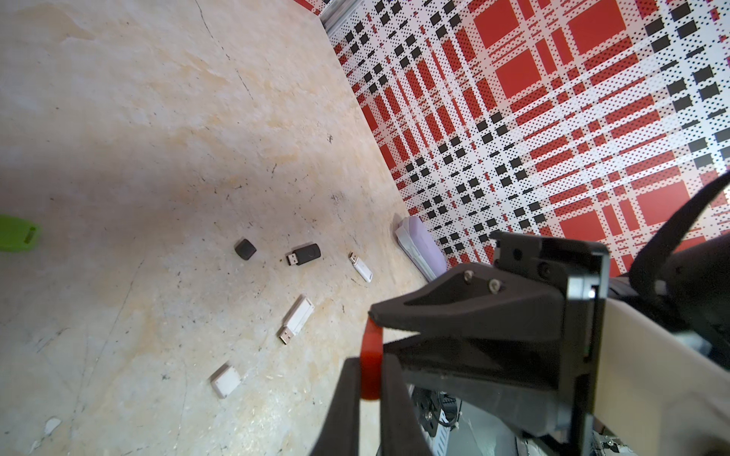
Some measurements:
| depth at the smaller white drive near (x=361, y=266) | 41.7 centimeters. |
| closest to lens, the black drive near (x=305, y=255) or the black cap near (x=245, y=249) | The black cap. |
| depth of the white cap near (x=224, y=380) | 21.5 centimeters. |
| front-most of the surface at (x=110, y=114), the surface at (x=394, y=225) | The surface at (x=110, y=114). |
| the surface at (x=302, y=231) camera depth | 35.0 centimeters. |
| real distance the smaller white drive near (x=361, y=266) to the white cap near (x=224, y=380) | 23.7 centimeters. |
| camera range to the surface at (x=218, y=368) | 21.9 centimeters. |
